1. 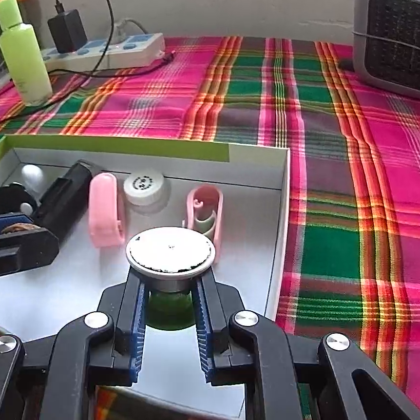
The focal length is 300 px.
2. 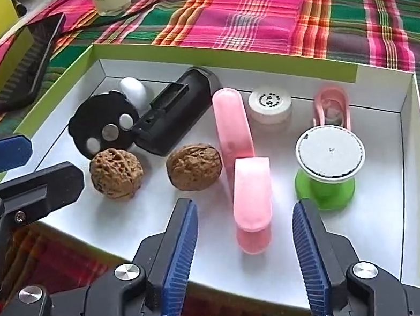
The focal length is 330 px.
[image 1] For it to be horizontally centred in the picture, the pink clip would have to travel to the right.
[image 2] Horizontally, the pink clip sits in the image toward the right.
